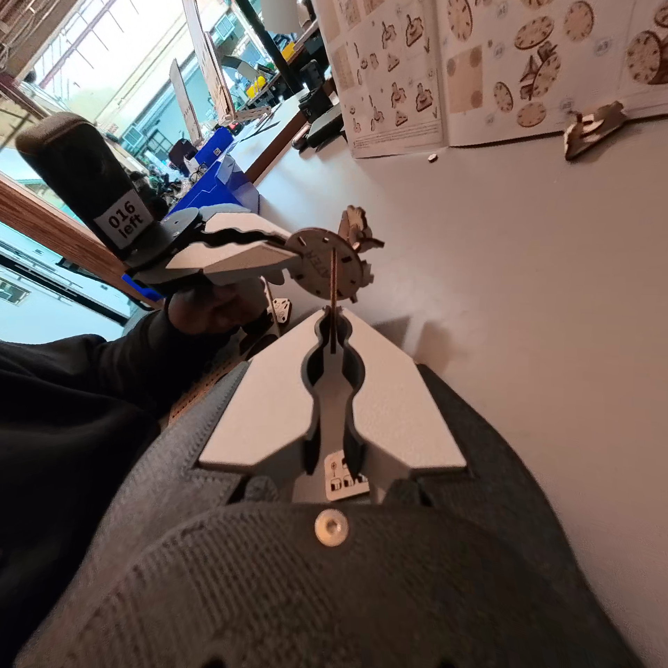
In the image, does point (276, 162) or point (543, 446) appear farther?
point (276, 162)

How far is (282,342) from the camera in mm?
105

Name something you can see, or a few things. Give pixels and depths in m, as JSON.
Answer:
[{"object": "round wooden disc", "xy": [318, 263], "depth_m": 0.173}]

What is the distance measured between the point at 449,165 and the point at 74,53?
6.898m

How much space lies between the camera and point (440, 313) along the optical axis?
0.595ft

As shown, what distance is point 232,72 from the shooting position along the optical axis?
4.129 metres

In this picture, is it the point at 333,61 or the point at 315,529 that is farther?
the point at 333,61

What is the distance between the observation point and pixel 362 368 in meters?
0.094

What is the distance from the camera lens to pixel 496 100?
215 mm

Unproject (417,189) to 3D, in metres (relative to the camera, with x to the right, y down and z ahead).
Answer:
(0.081, -0.141, 0.272)

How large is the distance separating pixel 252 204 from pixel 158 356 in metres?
0.387

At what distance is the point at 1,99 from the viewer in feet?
13.054

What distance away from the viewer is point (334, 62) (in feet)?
1.123

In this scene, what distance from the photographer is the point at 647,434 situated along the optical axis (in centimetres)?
10.0

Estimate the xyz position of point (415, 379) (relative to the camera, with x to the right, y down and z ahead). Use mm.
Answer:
(26, 14, 88)

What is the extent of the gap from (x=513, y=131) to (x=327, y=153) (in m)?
0.372

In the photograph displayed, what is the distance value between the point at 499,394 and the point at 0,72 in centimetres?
671.4
